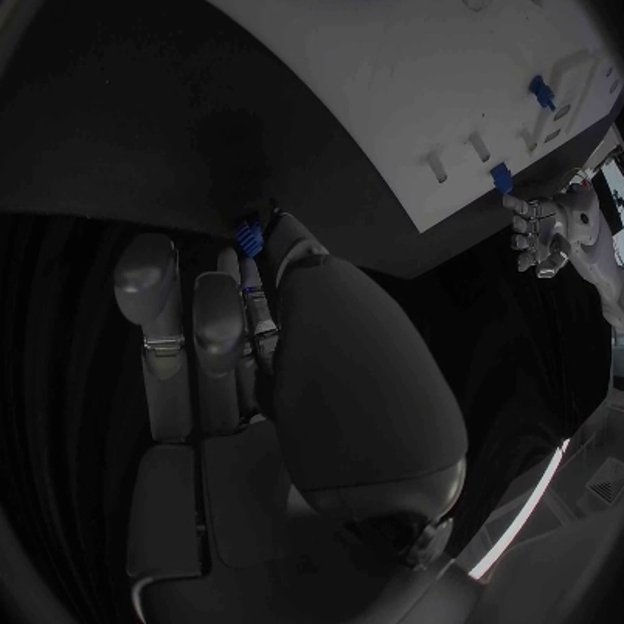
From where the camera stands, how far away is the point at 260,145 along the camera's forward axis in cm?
9.2

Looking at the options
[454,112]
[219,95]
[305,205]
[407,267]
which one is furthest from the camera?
[407,267]

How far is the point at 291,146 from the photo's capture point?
9.9 centimetres

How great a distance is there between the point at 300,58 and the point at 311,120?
1.19 inches

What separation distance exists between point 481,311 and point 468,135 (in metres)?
0.768

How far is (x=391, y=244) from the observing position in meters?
0.294

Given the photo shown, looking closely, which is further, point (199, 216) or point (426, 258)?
point (426, 258)

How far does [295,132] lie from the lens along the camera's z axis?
9.1 cm

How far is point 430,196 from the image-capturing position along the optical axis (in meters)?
0.184

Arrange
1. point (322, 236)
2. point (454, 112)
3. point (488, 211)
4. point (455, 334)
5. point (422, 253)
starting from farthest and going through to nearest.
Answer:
point (455, 334) > point (422, 253) > point (488, 211) > point (322, 236) > point (454, 112)

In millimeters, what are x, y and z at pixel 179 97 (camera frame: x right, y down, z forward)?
(-53, -68, 54)

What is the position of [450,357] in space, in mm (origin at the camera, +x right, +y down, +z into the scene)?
(503, 141, 657)

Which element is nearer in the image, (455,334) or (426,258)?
(426,258)

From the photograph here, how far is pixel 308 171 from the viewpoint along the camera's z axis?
0.396 ft

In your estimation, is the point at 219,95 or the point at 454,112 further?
the point at 454,112

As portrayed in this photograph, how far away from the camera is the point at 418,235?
0.289 metres

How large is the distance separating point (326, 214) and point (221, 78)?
13.0 centimetres

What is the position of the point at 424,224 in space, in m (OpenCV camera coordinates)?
(0.154, -0.093, 0.250)

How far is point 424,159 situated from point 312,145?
0.093 m

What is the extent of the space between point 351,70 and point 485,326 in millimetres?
878

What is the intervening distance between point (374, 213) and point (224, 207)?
0.470ft

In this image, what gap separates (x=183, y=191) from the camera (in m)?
0.100

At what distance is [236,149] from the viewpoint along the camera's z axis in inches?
3.52
